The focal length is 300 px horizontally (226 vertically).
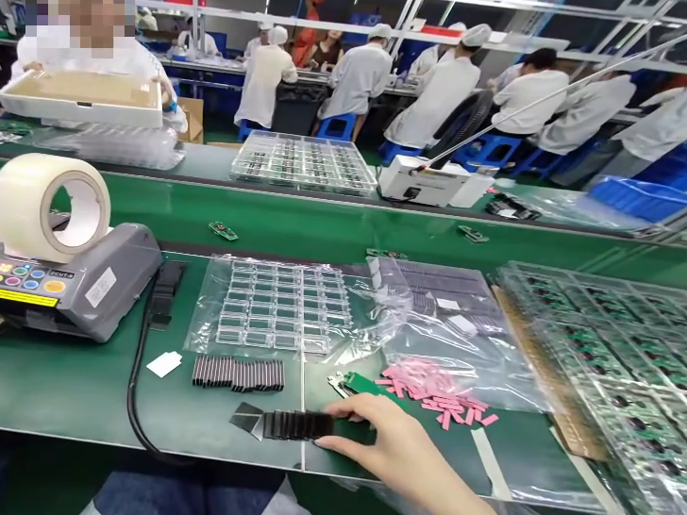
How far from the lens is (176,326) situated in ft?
1.063

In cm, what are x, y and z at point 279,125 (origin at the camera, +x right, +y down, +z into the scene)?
(-65.9, -173.4, 312.5)

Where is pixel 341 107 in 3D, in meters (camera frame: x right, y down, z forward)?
(-0.082, -1.907, 3.294)

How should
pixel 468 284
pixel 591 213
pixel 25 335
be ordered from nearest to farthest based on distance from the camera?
pixel 25 335, pixel 468 284, pixel 591 213

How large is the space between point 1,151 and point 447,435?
1.161 meters

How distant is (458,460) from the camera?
33.0cm

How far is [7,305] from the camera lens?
0.612 feet

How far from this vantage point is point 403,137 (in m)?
3.478

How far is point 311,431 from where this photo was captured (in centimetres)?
28.3

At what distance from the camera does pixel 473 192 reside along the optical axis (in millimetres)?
915

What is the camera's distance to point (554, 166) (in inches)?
184.39

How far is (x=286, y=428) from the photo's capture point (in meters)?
0.276

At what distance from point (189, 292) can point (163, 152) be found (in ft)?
1.975

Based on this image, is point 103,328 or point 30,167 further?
point 103,328

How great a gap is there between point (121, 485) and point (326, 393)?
342 millimetres

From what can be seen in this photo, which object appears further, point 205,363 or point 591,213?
point 591,213

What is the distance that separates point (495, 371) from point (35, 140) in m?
1.177

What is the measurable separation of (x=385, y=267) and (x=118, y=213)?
0.775 metres

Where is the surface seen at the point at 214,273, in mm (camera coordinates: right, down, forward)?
(-194, 31, 426)

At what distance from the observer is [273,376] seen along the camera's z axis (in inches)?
11.93

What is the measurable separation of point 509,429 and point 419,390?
100 millimetres

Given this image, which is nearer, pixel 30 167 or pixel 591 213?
pixel 30 167

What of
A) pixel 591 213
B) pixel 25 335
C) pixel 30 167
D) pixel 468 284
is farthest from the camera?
pixel 591 213
